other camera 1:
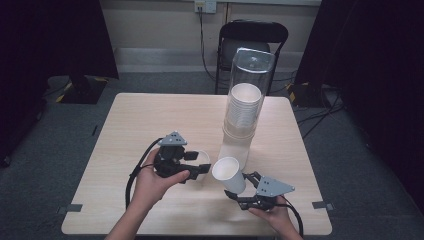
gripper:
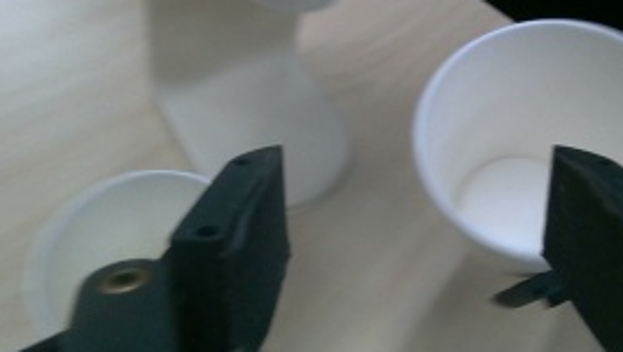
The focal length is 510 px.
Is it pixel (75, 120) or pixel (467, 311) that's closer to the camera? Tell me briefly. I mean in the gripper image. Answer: Pixel (467, 311).
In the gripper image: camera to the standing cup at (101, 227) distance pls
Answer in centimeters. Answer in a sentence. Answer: The camera is 29.2 centimeters from the standing cup at (101, 227).
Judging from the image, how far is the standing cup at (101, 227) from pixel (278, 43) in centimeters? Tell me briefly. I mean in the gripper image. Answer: Just about 16.5 centimeters.
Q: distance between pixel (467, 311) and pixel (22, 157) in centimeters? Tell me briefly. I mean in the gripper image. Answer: Somewhere around 27.3 centimeters.
